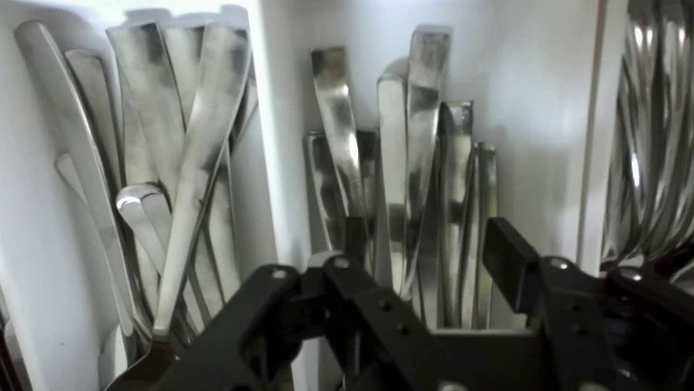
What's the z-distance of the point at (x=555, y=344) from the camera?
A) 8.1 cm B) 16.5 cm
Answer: A
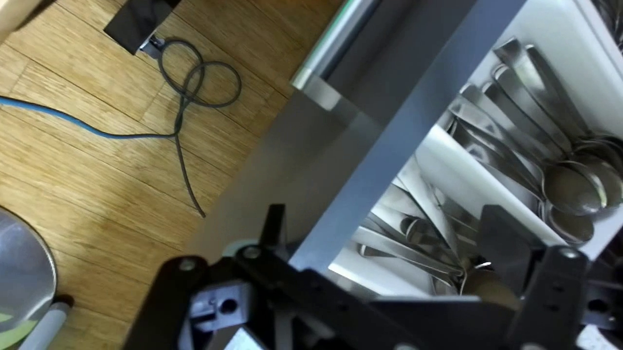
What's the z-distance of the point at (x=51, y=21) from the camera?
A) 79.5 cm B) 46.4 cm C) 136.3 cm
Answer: A
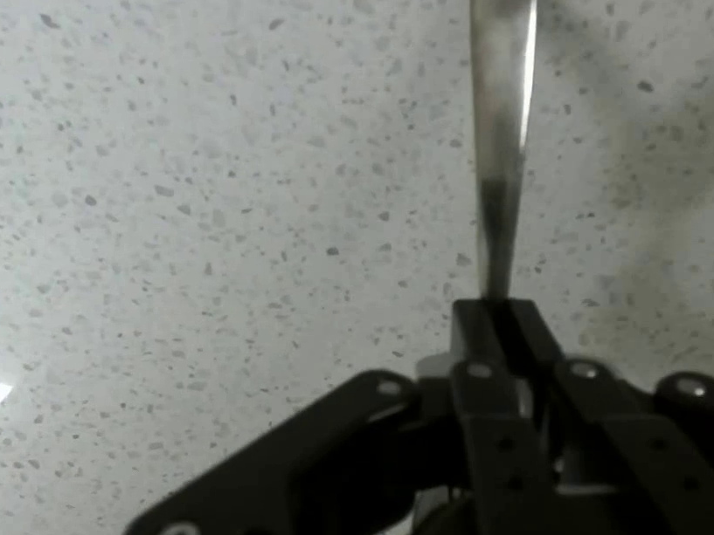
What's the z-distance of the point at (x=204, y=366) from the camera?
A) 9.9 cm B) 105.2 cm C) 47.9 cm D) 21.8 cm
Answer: D
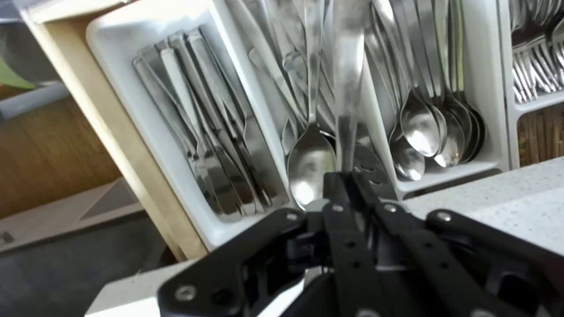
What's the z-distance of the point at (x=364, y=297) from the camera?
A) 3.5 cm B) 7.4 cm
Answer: B
